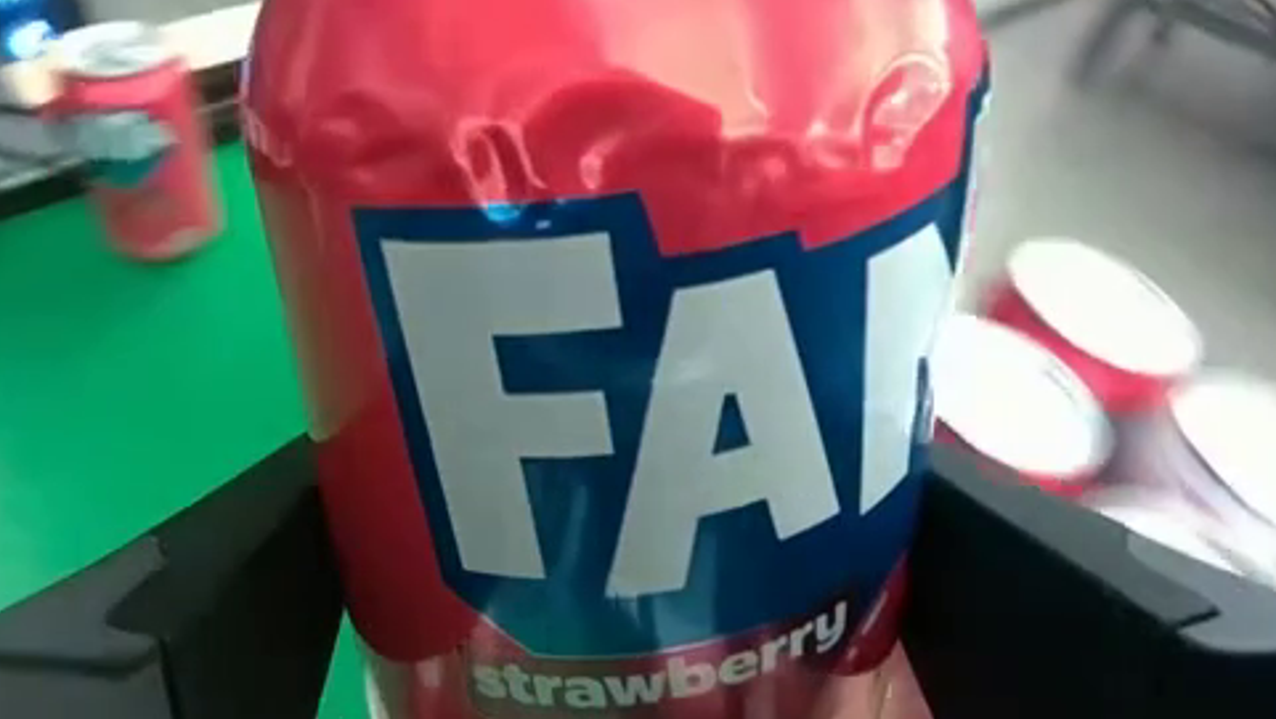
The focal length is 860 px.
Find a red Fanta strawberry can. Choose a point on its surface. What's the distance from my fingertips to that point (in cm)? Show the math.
Where the fingertips would meet: pixel (631, 469), depth ≈ 10.9 cm
Red Fanta strawberry can: pixel (619, 62), depth ≈ 5.1 cm
Forward = object depth − fingertip depth = 5.1 − 10.9 = -5.8 cm
Right of the fingertips ≈ -0.6 cm
Down from the fingertips ≈ -3.4 cm
Distance = √(forward² + right² + down²) = √((-5.8)² + (-0.6)² + (-3.4)²) = 6.7 cm
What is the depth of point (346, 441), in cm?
6.8
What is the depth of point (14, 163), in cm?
50.8
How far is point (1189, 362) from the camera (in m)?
0.273
